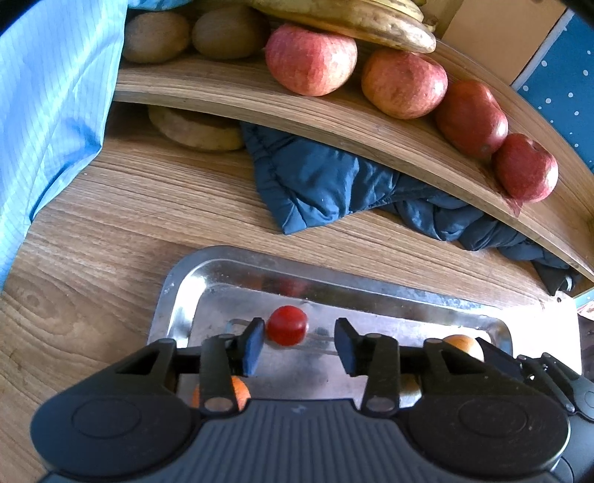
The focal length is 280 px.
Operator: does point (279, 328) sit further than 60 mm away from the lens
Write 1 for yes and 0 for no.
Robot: 1
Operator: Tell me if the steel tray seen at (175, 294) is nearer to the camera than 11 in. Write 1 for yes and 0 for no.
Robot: 1
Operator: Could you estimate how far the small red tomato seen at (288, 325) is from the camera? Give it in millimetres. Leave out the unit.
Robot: 154
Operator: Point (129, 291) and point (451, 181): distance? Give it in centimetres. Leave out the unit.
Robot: 24.1
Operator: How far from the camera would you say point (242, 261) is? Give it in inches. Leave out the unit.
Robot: 6.7
